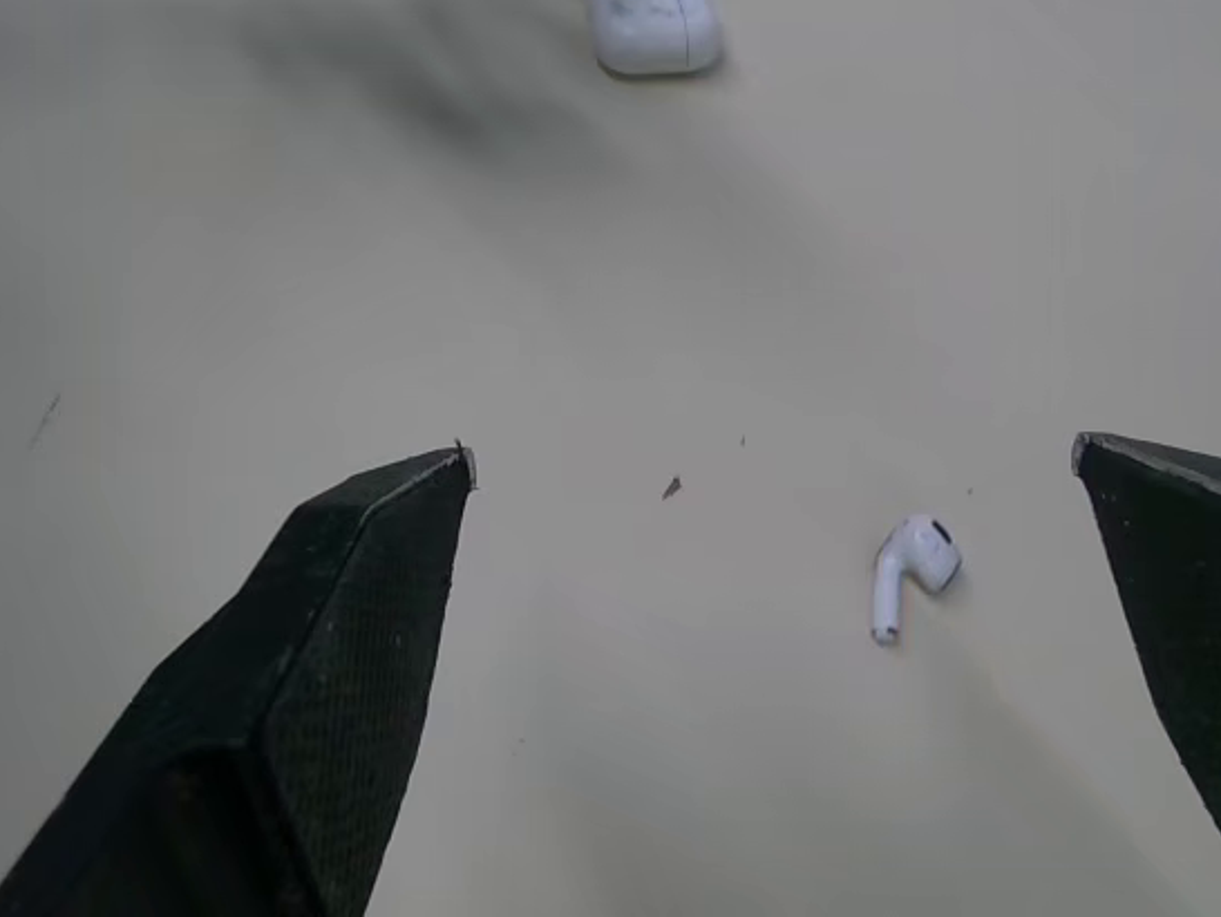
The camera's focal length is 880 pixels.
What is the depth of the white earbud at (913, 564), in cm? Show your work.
True size ≈ 2.6 cm
Endpoints: (872, 611), (943, 531)
Size in pixels = √((943 − 872)² + (611 − 531)²) = 107 px
Distance = focal length × true size ÷ size in pixels = 880 × 2.6 ÷ 107 = 21.4 cm
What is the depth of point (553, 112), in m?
0.31
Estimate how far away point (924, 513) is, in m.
0.22
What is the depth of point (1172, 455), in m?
0.09
